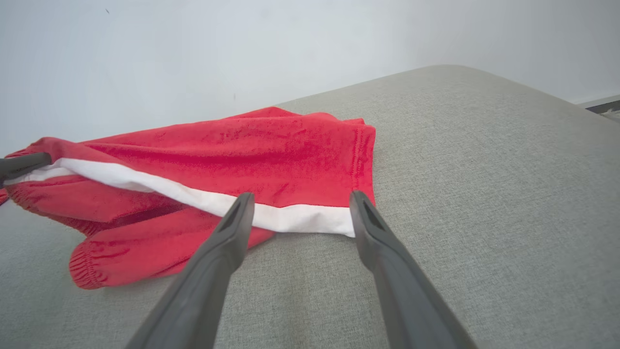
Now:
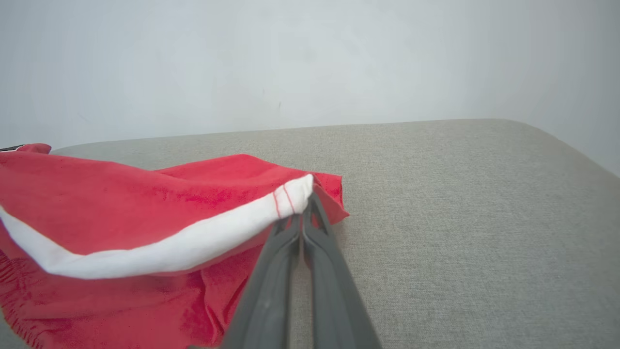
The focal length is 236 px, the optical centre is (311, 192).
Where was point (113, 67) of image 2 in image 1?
[64, 91]
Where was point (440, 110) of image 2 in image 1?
[383, 72]
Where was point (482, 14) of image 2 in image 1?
out of view
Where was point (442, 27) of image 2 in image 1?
out of view
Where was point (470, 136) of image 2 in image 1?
[402, 82]
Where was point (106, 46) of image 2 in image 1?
[54, 71]
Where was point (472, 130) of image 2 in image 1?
[405, 77]
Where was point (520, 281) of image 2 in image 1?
[439, 170]
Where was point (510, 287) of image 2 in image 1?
[431, 176]
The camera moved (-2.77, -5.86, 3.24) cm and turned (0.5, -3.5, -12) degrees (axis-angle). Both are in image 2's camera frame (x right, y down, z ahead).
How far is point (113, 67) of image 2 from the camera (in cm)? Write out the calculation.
Match in image 1: (64, 91)
Lens distortion: too large to triangulate
Depth by eye ≈ 56.2 cm
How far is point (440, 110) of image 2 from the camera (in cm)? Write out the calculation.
Match in image 1: (383, 72)
Lens distortion: small
With the camera's turn undone = (383, 72) rotated by (-0.5, 3.5, 12) degrees = (423, 91)
Shift in y = 91 - 110 = -19 px
Pixels from centre = 91 - 192 = -101 px
Depth = (focal length × move down - pixels from centre × move ahead) / shift = (236 × (-5.86) - (-101) × 3.24) / (-19) = (-1382.96 - (-327.24)) / (-19) = -1055.72 / (-19) = 55.6 cm
